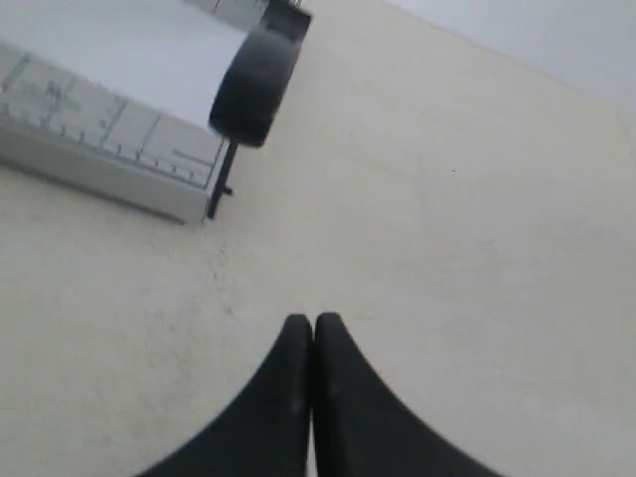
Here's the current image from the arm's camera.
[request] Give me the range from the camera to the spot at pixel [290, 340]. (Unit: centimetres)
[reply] Somewhere near 10.0 cm.
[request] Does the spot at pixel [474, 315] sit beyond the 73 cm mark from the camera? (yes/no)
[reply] no
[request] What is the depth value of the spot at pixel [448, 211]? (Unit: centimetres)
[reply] I'd say 39.1 cm.
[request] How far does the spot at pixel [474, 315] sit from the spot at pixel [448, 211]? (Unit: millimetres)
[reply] My estimate is 90 mm.
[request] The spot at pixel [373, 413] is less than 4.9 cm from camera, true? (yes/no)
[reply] no
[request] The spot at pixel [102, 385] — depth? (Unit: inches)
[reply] Estimated at 9.5 in.
